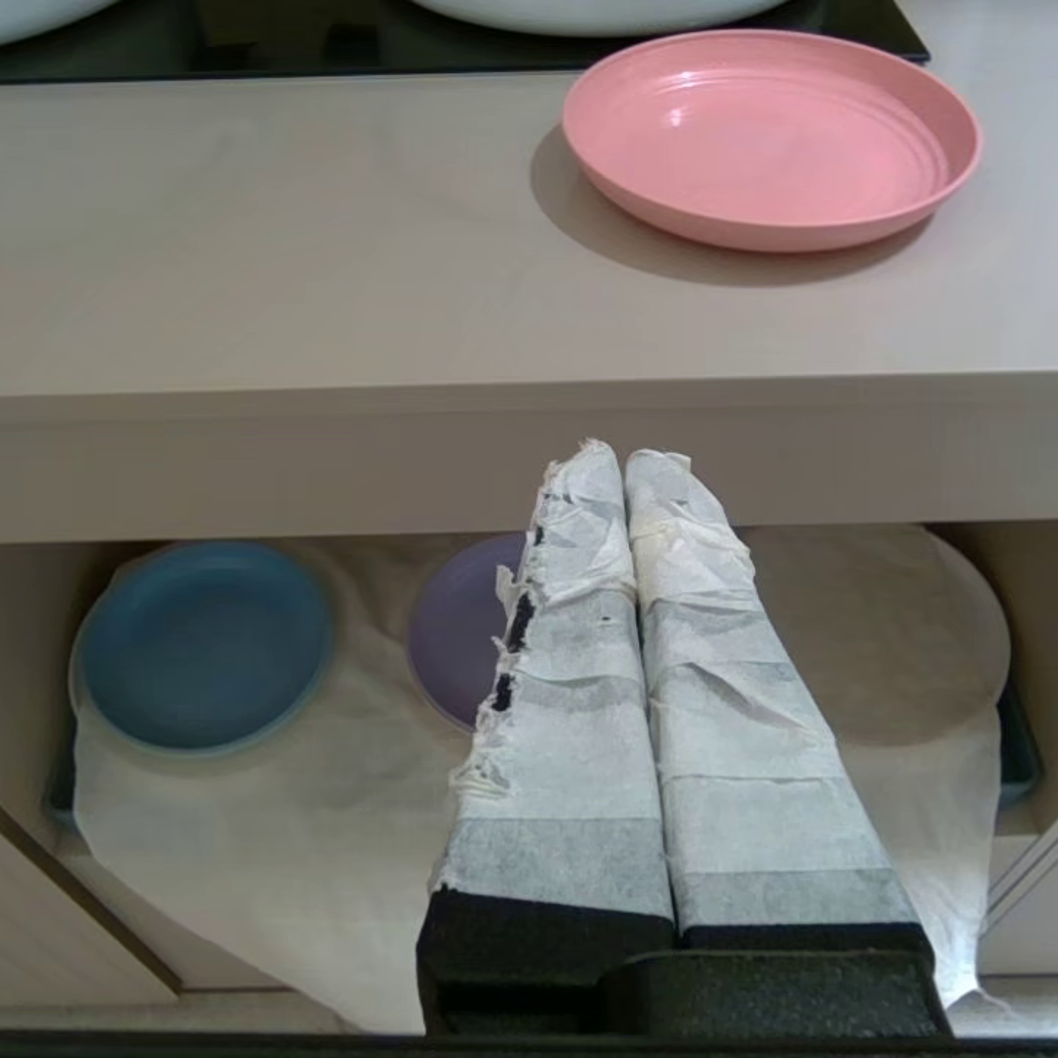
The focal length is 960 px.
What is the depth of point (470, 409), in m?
0.38
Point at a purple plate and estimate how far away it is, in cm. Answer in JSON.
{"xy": [465, 623], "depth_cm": 77.5}
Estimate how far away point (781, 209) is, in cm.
43.7
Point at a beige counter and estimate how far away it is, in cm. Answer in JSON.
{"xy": [115, 250], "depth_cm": 43.1}
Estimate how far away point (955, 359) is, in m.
0.37
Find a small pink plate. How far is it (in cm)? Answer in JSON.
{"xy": [773, 135], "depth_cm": 48.2}
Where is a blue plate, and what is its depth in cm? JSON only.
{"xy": [207, 645], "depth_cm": 76.6}
